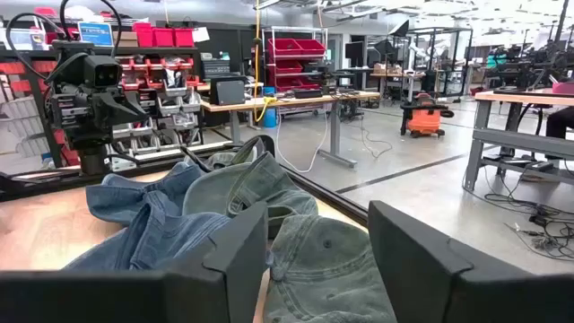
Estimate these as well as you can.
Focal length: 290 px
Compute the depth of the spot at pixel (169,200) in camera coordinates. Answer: Its depth is about 50 centimetres.
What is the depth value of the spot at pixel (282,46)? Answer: Looks like 557 centimetres.
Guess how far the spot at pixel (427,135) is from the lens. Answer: About 425 centimetres.
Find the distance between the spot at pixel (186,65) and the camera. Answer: 225 centimetres, roughly.
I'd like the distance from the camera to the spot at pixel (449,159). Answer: Close to 326 centimetres.
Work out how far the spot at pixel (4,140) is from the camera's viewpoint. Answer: The depth is 307 centimetres.
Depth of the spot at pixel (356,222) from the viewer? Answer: I'd say 45 centimetres.
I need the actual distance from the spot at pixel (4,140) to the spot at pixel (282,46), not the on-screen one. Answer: I get 436 centimetres.
